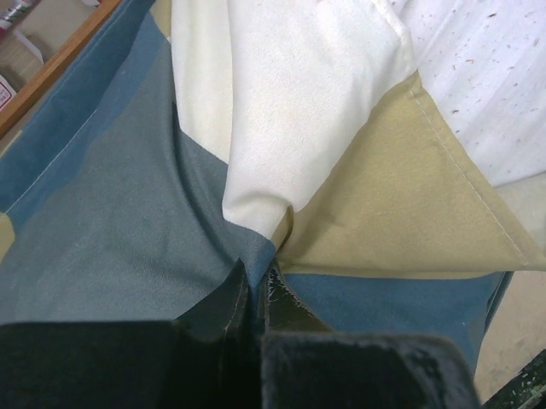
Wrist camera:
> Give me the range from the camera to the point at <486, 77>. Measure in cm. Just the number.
14.0
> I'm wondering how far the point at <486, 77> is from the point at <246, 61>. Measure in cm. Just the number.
10.2
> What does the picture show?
A dark gripper pinches bunched fabric in blue, grey, tan and white, with a wooden edge at the upper left and a white surface at the upper right.
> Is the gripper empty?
No, it is pinching a piece of fabric.
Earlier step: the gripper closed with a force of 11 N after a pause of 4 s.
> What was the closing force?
11 N
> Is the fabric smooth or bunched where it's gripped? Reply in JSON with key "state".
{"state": "bunched"}
